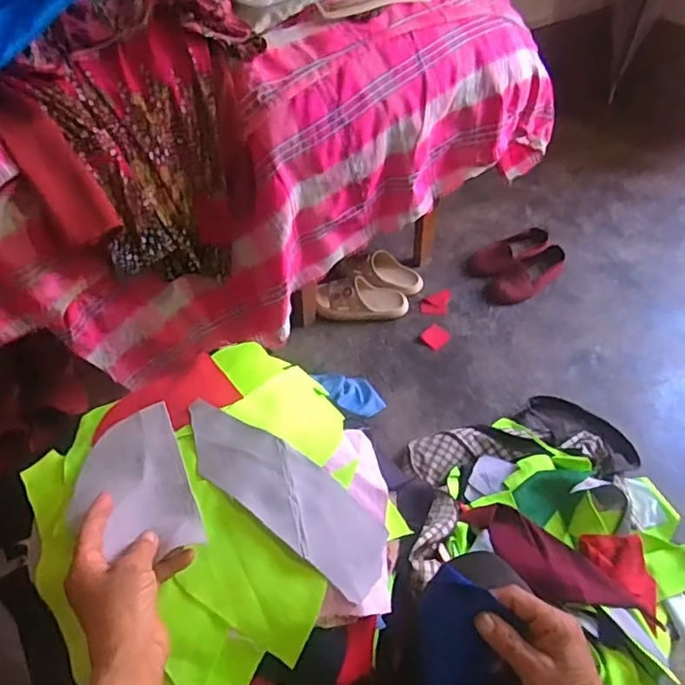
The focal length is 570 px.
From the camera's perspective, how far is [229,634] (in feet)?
1.49

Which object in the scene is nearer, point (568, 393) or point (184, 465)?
point (184, 465)

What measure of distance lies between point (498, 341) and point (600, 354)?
0.23 meters

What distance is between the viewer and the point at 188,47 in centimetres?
78.6

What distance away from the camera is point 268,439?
0.53 meters

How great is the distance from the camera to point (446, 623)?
1.489 feet

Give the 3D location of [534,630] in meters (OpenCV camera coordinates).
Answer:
(0.148, 0.222, 0.436)

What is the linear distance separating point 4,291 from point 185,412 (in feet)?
1.33

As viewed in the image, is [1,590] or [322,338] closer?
[1,590]

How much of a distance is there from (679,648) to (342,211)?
84.8 cm

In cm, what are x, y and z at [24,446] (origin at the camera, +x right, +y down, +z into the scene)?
(-56.5, 18.5, 100.8)

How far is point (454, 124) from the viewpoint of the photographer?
98.7 cm

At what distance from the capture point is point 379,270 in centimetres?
134.8

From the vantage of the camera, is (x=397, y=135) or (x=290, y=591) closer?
(x=290, y=591)

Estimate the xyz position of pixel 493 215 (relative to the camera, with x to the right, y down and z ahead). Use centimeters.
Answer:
(42.0, -35.5, 158.0)

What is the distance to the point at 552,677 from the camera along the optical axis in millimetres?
413

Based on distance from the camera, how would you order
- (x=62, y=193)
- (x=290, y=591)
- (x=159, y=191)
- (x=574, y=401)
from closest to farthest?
(x=290, y=591) < (x=62, y=193) < (x=159, y=191) < (x=574, y=401)

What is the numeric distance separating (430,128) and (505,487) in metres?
0.62

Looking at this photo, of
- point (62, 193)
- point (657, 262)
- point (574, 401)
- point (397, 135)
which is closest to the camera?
point (62, 193)

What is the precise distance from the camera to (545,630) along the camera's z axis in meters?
0.43

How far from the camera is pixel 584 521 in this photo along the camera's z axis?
919mm

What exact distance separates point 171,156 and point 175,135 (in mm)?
29

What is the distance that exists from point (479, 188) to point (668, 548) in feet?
3.48
